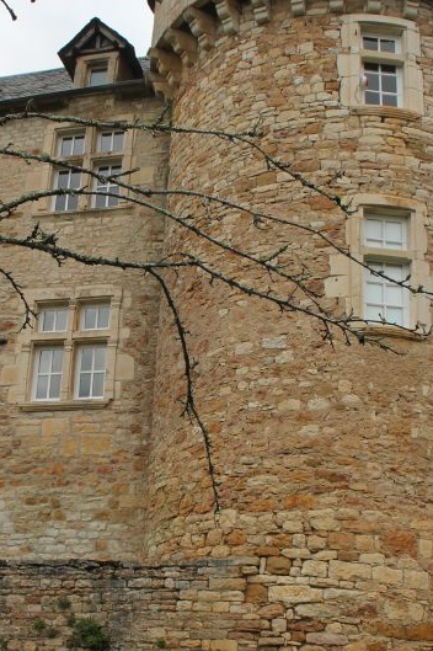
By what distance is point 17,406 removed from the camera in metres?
15.3

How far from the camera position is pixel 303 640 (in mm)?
10764

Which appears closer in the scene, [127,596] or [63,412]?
[127,596]

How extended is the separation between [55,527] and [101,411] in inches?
67.8

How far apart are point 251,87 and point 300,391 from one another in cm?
426

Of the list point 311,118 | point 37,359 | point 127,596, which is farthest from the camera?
point 37,359

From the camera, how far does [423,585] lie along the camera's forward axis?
11.2 metres

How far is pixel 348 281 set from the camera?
484 inches

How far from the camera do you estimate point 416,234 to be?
42.1 ft

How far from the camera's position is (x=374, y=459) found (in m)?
11.5

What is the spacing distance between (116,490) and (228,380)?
3011 mm

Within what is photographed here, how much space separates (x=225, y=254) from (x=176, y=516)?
3.30 metres

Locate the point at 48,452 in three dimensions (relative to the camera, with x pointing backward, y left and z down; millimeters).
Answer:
(-14837, 2347, 1773)

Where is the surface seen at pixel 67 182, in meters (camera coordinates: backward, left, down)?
(-17.15, 2.39, -2.28)

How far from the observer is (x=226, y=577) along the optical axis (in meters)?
11.1

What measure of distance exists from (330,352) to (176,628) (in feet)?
11.2

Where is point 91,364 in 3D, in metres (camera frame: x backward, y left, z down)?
(-15.49, 1.81, 0.57)

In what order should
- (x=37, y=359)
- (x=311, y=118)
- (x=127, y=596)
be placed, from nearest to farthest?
(x=127, y=596)
(x=311, y=118)
(x=37, y=359)

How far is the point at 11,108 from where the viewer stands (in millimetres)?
17793

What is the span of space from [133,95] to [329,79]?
15.4 ft

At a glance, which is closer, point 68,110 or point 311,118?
point 311,118

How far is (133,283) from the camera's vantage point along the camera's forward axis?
1575 centimetres

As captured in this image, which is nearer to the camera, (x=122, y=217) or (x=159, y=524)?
(x=159, y=524)
